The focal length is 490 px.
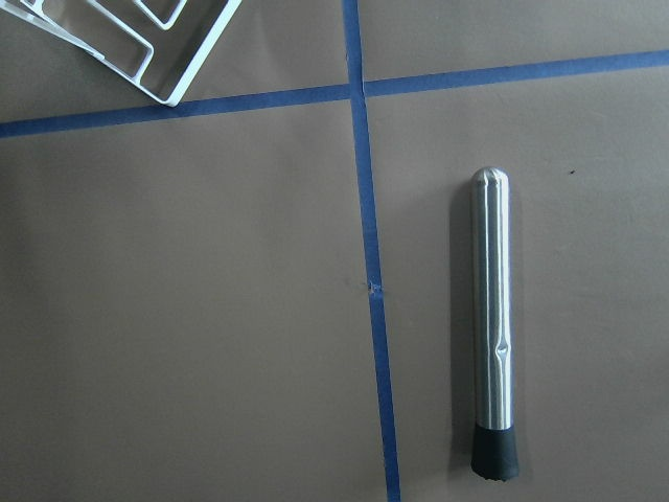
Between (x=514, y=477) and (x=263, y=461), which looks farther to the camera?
(x=263, y=461)

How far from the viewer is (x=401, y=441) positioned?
35.1 cm

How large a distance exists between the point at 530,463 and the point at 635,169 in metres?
0.22

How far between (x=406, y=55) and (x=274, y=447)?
286mm

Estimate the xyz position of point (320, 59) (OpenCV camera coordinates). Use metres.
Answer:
(-0.009, -0.126, 0.315)

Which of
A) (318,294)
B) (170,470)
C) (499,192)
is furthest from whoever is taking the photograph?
(170,470)

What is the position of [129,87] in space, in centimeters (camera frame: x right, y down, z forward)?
(-13.6, -11.0, 32.1)

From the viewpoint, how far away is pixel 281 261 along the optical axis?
33.5cm

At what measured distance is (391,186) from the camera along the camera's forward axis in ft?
1.07

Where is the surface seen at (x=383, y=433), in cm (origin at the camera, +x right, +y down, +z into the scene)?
(3.5, 12.9, 35.0)

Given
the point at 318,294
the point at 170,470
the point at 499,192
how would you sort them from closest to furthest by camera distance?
the point at 499,192, the point at 318,294, the point at 170,470

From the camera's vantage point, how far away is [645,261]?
32.7 centimetres

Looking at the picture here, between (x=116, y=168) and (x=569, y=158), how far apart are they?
0.30 m

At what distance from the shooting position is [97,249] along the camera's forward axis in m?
0.34

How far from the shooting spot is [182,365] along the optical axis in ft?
1.14

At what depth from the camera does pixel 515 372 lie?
1.121 feet

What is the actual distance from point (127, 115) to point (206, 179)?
0.219 ft

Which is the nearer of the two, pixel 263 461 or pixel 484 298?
pixel 484 298

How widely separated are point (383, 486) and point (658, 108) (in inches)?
12.57

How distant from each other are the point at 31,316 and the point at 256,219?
0.18m

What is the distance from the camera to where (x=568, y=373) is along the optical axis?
340mm

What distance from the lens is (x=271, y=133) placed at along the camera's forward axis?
323 millimetres

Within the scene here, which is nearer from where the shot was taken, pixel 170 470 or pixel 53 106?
pixel 53 106
